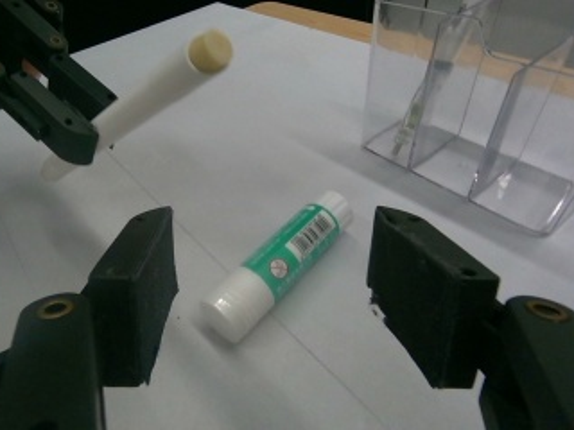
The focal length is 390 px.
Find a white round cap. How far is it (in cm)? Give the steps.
Location: (237, 303)
Edges: (213, 328), (260, 281)
Size in pixels = √((260 − 213)² + (328 − 281)²) = 66 px
Physical size ≈ 3.1 cm
Distance = focal length × physical size ÷ size in pixels = 390 × 3.1 ÷ 66 = 18.3 cm
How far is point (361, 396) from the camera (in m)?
0.161
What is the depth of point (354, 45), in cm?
42.2
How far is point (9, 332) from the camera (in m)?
0.206
